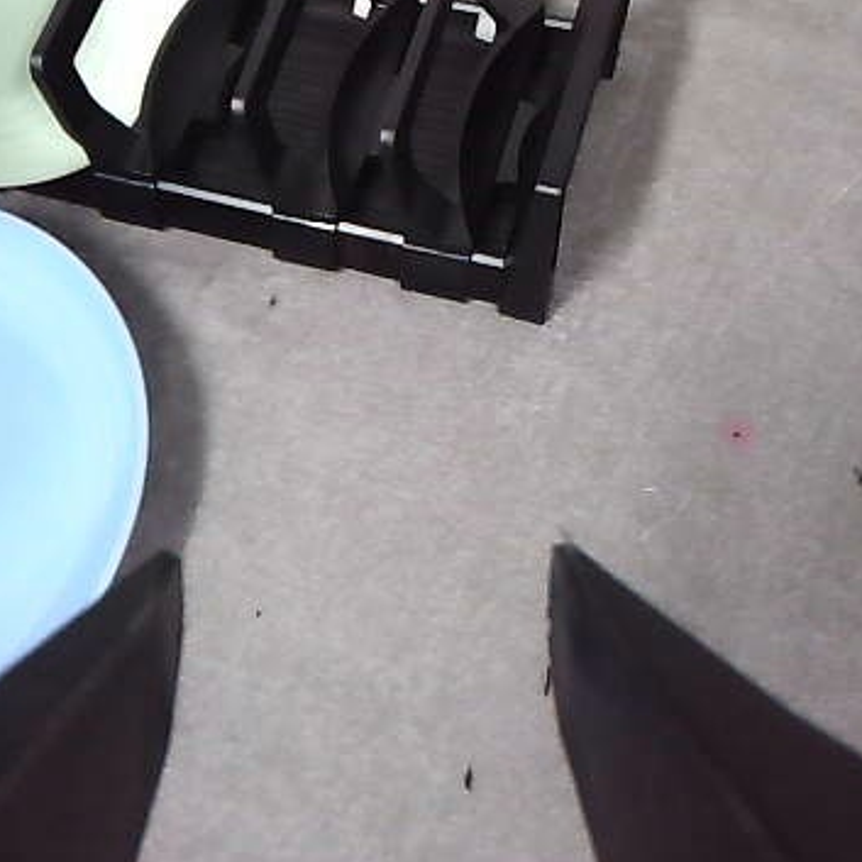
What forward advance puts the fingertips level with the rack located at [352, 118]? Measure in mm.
287 mm
